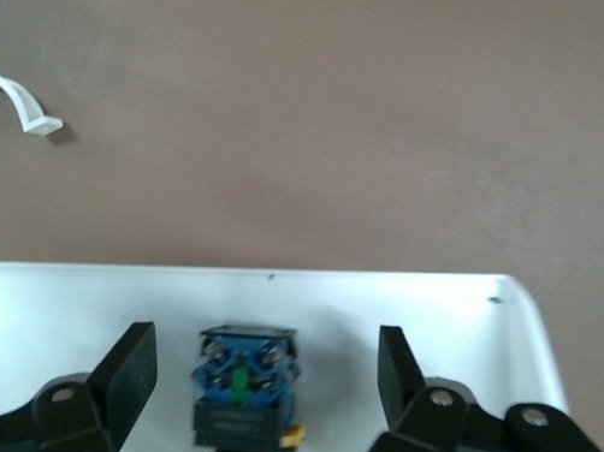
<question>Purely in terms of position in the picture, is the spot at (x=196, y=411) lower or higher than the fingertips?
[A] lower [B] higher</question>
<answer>[A]</answer>
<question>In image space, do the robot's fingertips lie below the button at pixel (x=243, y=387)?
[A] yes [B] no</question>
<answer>[B]</answer>
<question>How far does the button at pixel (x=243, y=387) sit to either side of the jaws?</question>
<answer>1.0 centimetres left</answer>
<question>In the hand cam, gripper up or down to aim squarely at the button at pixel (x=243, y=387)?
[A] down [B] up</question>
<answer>[A]</answer>
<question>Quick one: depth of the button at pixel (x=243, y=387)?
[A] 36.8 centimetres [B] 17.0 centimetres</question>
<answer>[B]</answer>
